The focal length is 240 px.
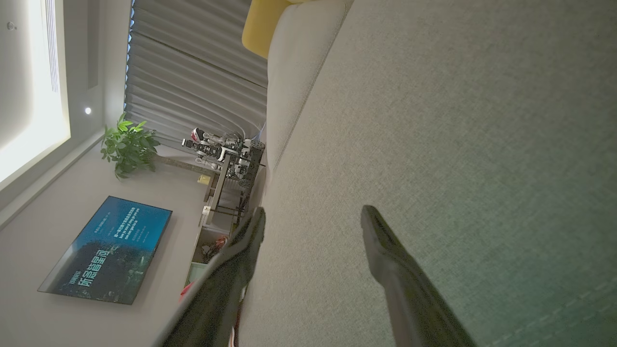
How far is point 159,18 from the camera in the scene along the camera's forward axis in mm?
3007

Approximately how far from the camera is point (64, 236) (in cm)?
226.0

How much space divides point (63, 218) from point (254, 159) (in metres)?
2.064

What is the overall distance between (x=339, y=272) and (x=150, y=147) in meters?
3.904

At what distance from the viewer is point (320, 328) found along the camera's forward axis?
0.213 m

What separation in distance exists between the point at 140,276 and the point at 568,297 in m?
2.823

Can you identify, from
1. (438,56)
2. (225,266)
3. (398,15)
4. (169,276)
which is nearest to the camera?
(225,266)

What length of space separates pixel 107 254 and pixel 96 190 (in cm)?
99.0

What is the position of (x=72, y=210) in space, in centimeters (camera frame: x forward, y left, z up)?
(250.0, 254.2, -40.4)

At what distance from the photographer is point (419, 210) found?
0.147 metres

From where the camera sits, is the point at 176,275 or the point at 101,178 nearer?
the point at 176,275

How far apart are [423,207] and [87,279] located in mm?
2889

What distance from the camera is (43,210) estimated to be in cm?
234.8

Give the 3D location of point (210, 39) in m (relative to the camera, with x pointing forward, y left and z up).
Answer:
(3.217, 1.320, 1.817)

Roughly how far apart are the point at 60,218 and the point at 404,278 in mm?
3488

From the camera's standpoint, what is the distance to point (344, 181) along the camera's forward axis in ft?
0.742

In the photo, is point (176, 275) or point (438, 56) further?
point (176, 275)

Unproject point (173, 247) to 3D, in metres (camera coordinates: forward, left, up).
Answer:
(2.568, 1.445, -0.806)

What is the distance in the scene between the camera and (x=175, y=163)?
11.349 feet

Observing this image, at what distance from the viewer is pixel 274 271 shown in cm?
33.2

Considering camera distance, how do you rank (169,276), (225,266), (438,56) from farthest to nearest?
(169,276) > (438,56) > (225,266)

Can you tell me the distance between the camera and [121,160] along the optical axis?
3234 mm

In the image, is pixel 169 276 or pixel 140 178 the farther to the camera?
pixel 140 178
